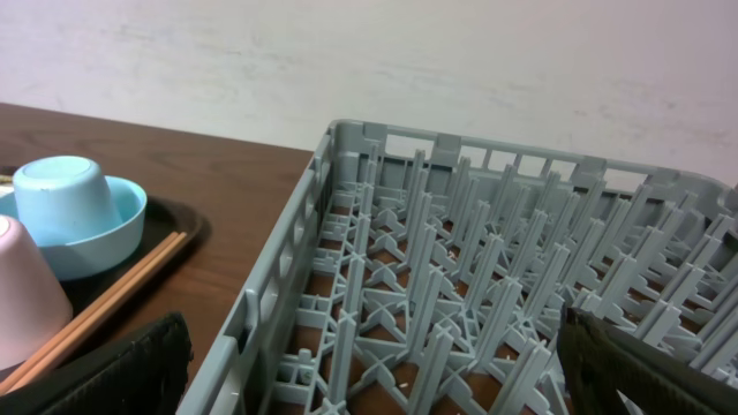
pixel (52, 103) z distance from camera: 63.3 centimetres
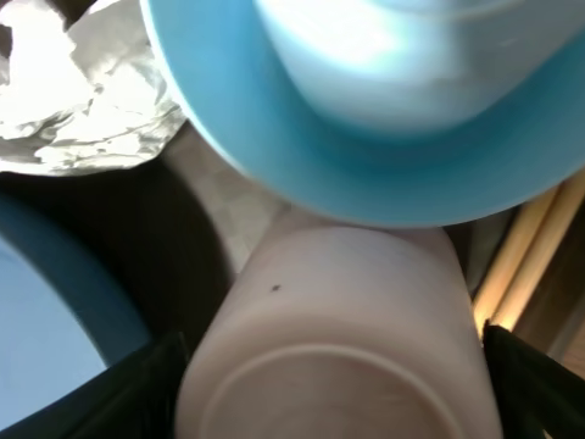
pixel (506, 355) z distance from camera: 7.6 centimetres
